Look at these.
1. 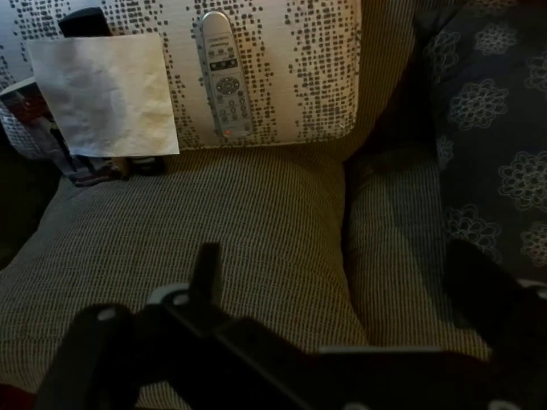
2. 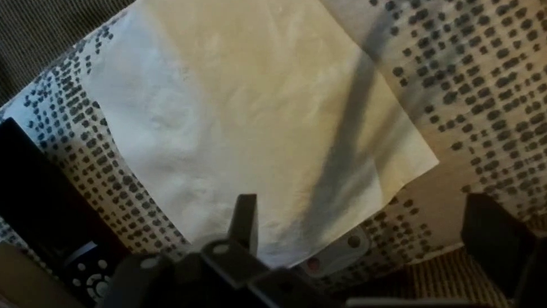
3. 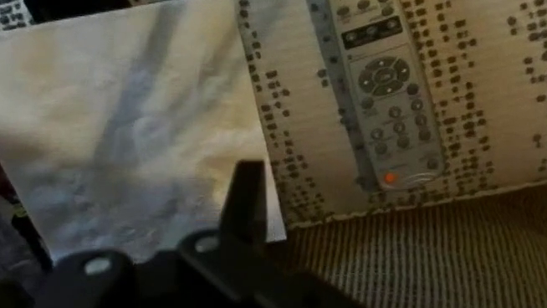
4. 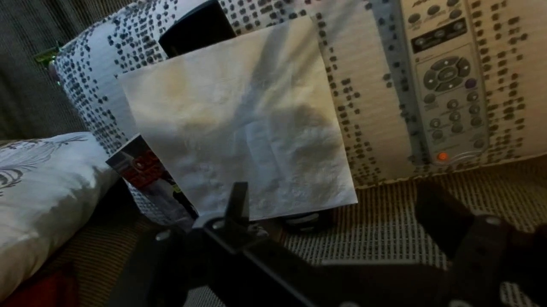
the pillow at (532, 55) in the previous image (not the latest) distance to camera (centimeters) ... 36
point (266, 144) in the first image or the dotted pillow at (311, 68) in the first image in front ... dotted pillow at (311, 68) in the first image
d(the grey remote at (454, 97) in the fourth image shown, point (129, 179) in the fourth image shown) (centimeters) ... 31
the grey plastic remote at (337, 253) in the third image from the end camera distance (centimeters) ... 24
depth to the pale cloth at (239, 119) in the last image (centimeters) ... 26
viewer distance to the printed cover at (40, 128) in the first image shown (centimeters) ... 59
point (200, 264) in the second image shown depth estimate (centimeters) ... 11
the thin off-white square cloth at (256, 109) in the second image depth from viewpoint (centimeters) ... 24
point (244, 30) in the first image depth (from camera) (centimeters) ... 53
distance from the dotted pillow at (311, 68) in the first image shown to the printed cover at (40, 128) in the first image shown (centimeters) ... 39
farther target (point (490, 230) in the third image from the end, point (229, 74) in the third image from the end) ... point (229, 74) in the third image from the end
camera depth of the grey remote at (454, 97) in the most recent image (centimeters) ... 23
